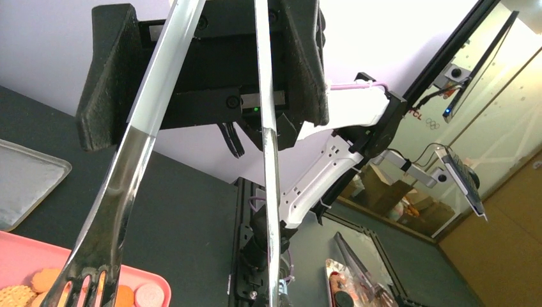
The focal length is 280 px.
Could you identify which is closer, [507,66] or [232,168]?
[232,168]

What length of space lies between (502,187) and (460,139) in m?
0.803

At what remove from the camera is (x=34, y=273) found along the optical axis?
1.262ft

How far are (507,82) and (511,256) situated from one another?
1623 millimetres

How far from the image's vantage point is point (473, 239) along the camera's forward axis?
300.6 centimetres

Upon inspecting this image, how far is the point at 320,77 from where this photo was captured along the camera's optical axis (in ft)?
0.327

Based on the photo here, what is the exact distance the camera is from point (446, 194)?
3.204 m

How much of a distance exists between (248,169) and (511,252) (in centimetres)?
304.2

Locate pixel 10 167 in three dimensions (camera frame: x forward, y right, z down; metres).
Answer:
(0.490, -0.469, 0.022)

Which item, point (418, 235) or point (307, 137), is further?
point (418, 235)

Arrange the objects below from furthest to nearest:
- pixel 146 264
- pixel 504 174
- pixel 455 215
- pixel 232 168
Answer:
1. pixel 455 215
2. pixel 504 174
3. pixel 232 168
4. pixel 146 264

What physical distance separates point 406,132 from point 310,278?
7.852 feet

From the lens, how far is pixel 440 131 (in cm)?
269.0

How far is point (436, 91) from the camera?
767mm

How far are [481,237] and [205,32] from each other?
12.163 feet

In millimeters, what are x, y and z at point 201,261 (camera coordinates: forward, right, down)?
(549, -142, 211)

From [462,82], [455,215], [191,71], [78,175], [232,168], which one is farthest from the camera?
[455,215]

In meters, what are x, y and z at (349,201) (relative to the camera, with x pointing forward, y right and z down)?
(3.251, 0.887, 0.540)

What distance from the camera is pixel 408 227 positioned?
11.139 ft

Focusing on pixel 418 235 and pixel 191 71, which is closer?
pixel 191 71

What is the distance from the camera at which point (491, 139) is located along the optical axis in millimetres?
2751

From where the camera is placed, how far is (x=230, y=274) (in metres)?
0.562

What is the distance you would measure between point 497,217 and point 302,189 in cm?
331.4
